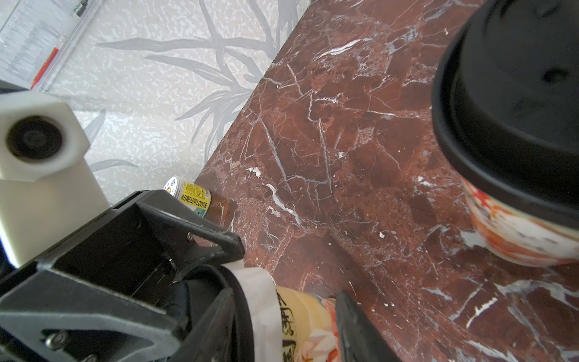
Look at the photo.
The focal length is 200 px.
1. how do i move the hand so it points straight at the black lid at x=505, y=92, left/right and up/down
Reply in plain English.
Depth aside, aligning with the black lid at x=505, y=92 needs a move of 0.061 m to the right and 0.083 m up.
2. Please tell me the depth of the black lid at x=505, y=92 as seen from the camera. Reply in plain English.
The camera is separated from the black lid at x=505, y=92 by 0.056 m.
